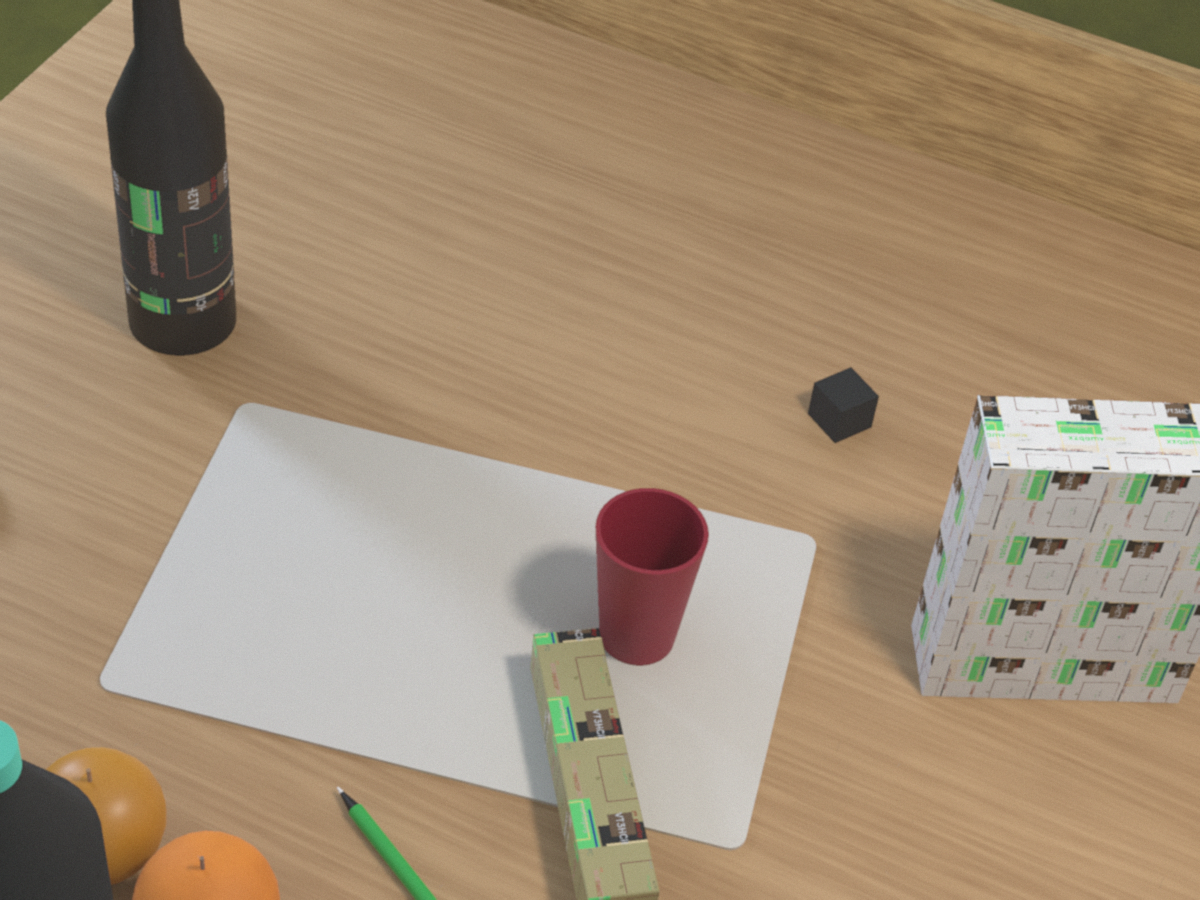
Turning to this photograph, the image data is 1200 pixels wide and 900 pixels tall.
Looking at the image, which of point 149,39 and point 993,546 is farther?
point 149,39

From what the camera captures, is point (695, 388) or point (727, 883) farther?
point (695, 388)

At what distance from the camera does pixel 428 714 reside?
1349mm

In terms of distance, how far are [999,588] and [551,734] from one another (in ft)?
0.919

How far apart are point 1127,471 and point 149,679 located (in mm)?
596

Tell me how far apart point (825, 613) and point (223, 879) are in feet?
1.462

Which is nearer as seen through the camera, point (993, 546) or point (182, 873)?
point (182, 873)

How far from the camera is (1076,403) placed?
4.178 feet

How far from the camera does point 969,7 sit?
5.429 feet

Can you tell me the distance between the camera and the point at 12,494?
1.446 m

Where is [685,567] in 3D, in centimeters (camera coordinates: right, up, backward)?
(5.1, -7.0, -131.0)

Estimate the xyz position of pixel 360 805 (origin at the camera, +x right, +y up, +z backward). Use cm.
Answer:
(-14.0, -20.8, -129.3)

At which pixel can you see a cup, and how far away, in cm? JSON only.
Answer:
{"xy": [642, 595], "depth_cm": 132.4}

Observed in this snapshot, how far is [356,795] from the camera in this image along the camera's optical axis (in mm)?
1308

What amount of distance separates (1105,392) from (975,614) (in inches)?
12.82

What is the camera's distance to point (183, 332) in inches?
60.17

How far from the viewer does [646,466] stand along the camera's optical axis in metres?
1.507

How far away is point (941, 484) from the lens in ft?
4.975
